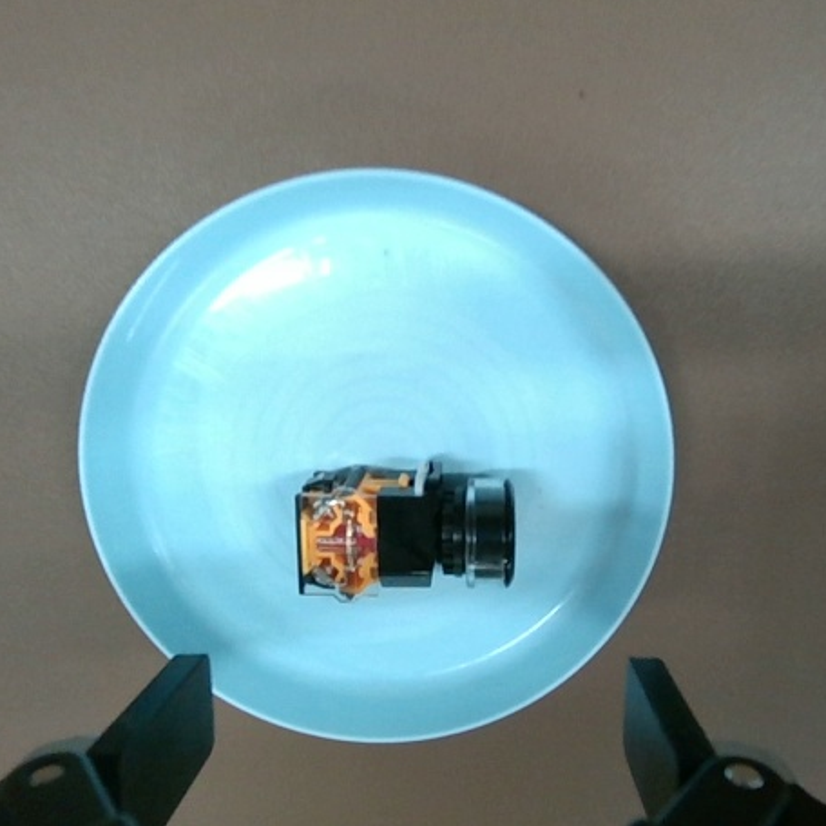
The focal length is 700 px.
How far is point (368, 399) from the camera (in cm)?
23.2
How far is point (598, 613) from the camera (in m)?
0.24
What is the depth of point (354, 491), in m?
0.21
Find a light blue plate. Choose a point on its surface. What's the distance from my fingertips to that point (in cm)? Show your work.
Where the fingertips would meet: at (418, 695), depth ≈ 16.4 cm
Light blue plate: at (350, 317), depth ≈ 22.5 cm
Forward = object depth − fingertip depth = 22.5 − 16.4 = 6.1 cm
Right of the fingertips ≈ -2.6 cm
Down from the fingertips ≈ -9.8 cm
Straight-line distance = √(forward² + right² + down²) = √(6.1² + (-2.6)² + (-9.8)²) = 11.8 cm
